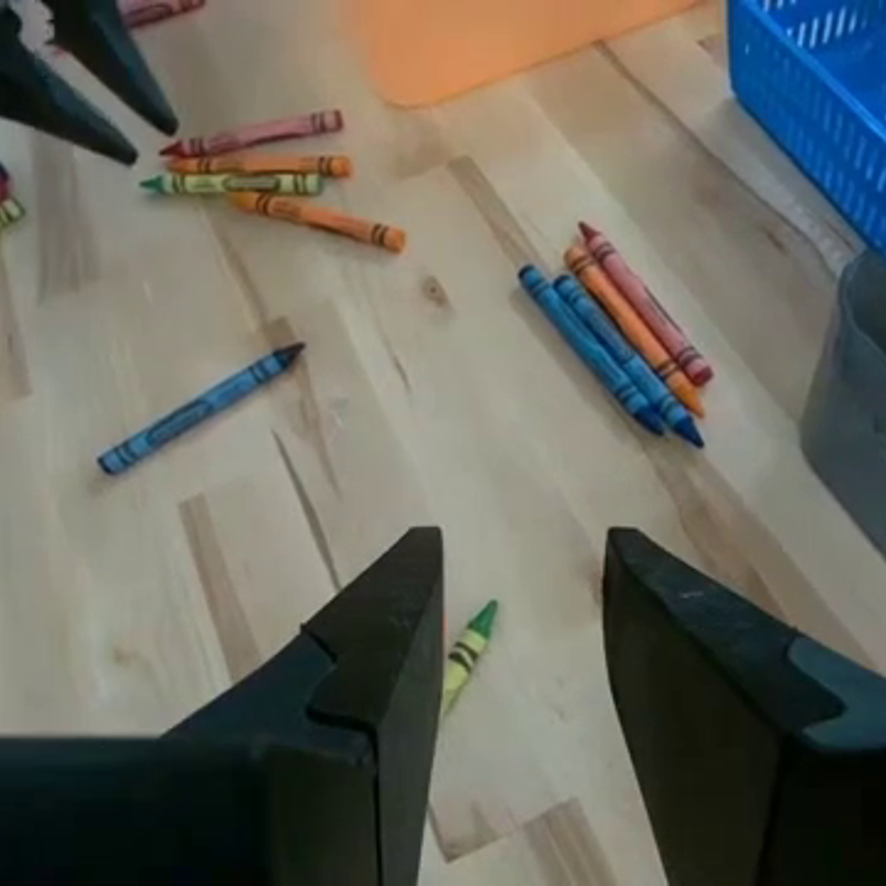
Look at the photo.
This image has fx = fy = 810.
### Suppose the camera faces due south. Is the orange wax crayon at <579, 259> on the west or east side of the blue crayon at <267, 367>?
West

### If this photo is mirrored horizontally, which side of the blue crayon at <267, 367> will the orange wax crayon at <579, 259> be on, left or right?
Left

